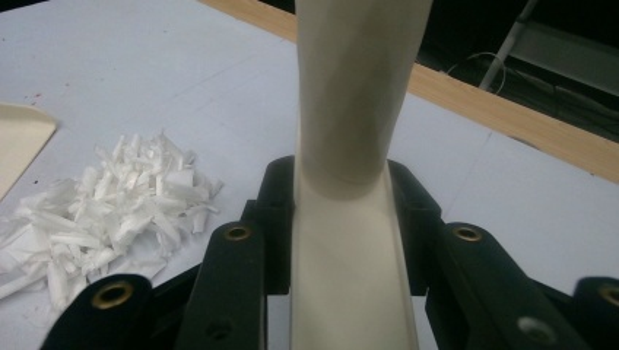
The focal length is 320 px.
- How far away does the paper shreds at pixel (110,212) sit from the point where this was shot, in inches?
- 6.6in
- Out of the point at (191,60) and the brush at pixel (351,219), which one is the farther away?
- the point at (191,60)
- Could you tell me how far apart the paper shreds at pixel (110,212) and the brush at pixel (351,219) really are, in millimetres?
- 145mm
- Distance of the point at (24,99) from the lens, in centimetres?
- 26.4cm
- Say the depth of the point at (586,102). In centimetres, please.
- 145.7cm
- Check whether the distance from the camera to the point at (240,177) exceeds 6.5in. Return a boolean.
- true
